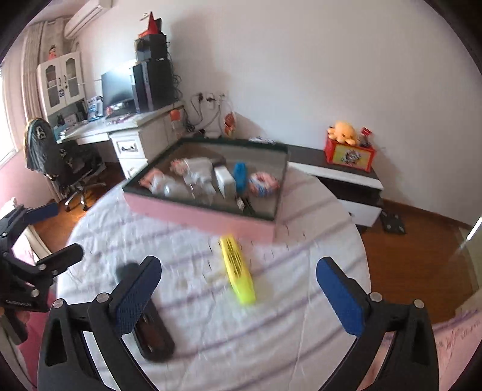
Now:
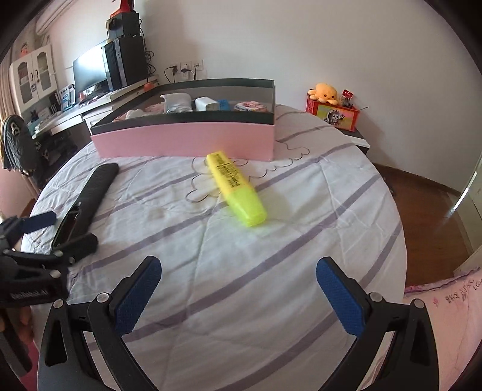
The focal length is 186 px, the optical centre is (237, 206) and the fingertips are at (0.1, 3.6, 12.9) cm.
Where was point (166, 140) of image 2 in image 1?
[189, 217]
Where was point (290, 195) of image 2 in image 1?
[277, 282]
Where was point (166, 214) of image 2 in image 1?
[189, 285]
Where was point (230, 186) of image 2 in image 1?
[234, 273]
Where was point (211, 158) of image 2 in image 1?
[224, 244]
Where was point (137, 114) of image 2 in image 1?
[163, 185]
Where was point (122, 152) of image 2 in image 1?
[150, 212]
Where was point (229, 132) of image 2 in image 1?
[240, 222]
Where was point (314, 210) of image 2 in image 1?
[290, 296]
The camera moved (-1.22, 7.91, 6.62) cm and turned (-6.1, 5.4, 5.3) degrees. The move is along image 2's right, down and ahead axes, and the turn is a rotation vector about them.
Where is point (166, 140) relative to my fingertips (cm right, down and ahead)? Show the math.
Match in image 1: (189, 217)
Lens distortion: too large to triangulate
Depth by eye ≈ 21.0 cm
Right of the camera ≈ -8.9 cm
Down from the camera ≈ -8.2 cm
Offset = (right, down, depth) - fingertips = (-8.9, -8.2, 21.0) - (0.1, 3.6, 12.9) = (-9.0, -11.8, 8.1) cm
Between the fingers? no
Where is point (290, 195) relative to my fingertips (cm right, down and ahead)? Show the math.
Match in image 1: (277, 282)
Lens distortion: too large to triangulate
Depth by eye ≈ 16.9 cm
Right of the camera = (x - centre x) * depth / focal length = (290 - 237) * 16.9 / 186 = 4.8 cm
Down from the camera = (y - centre y) * depth / focal length = (195 - 206) * 16.9 / 186 = -1.0 cm
Offset = (right, down, depth) - fingertips = (4.8, -1.0, 16.9) - (0.1, 3.6, 12.9) = (4.7, -4.6, 4.0) cm
Between the fingers? no
